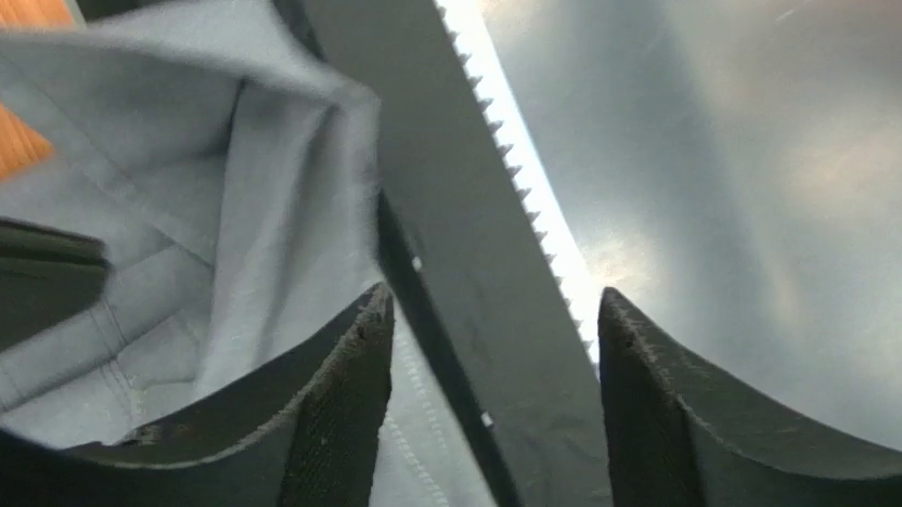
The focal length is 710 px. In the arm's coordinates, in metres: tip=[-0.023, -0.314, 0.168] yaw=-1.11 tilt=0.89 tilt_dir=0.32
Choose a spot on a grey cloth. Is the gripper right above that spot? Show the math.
Grey cloth: at (210, 131)
Where the gripper would land: (434, 258)
Error right in the picture ≈ -0.089 m
Error up in the picture ≈ 0.050 m
Picture right, in the arm's axes = (cos(yaw), sin(yaw)) = (cos(-1.11), sin(-1.11)) = (0.445, -0.896)
Picture up, in the arm's axes = (-sin(yaw), cos(yaw)) = (0.896, 0.445)
Move = error right · picture right + error up · picture up = -0.089 · (0.445, -0.896) + 0.050 · (0.896, 0.445) = (0.005, 0.102) m
Goal = tip + move = (-0.023, -0.314) + (0.005, 0.102) = (-0.018, -0.212) m
Length of the move = √(0.005² + 0.102²) = 0.102 m
Lined up (within 0.02 m)? 0.102 ≥ 0.02, so no
